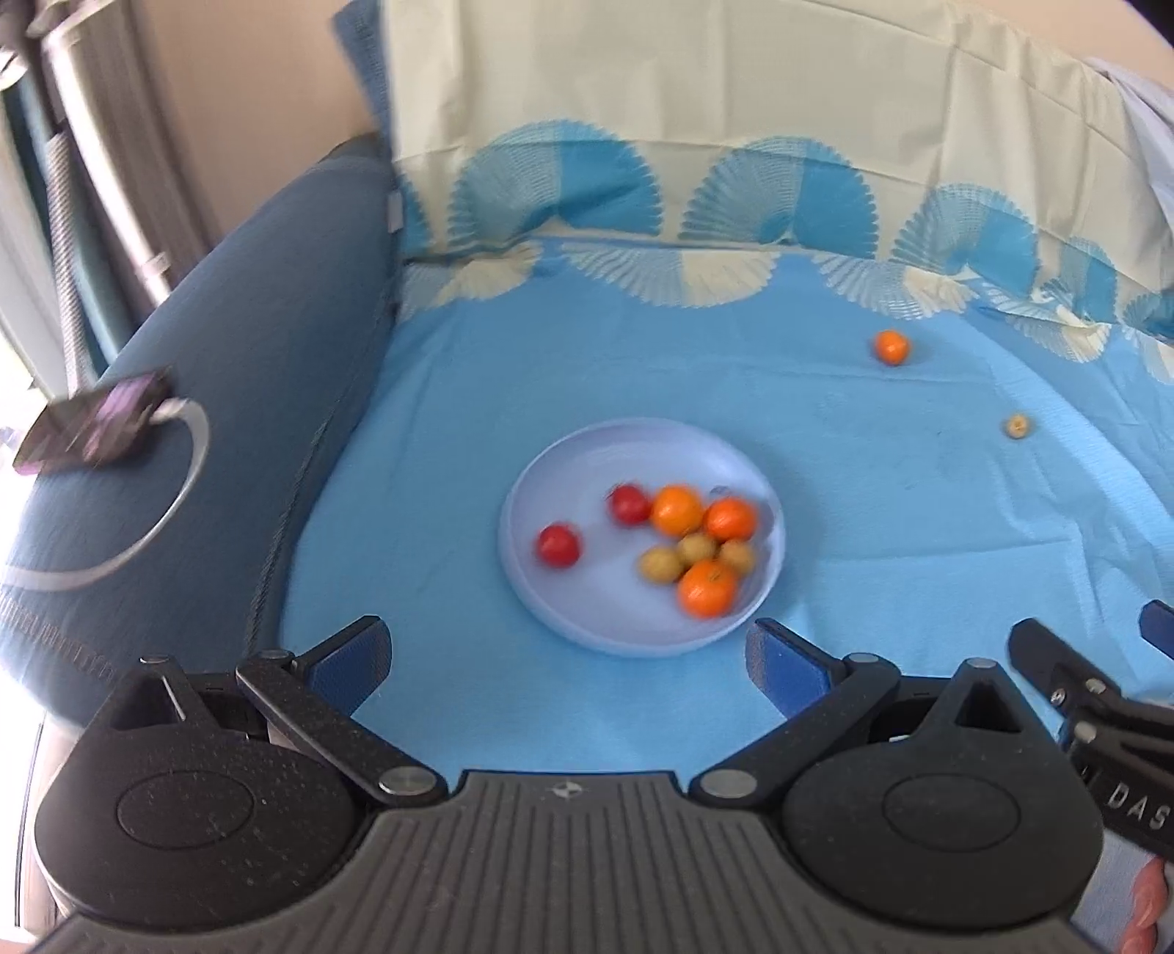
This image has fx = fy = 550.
Teleop here, how wide is the pale lilac plate at 573,470 so I can set the jaws? Give it in inches. About 7.8 inches.
distance camera the pale lilac plate at 573,470
Give it in inches. About 16.5 inches.
i need the depth for the small yellow fruit at 1017,424
Give it in inches. About 16.7 inches.
In the actual world, the small yellow fruit at 1017,424 is how far from the loose orange at 890,347? Give it in inches. About 6.5 inches.
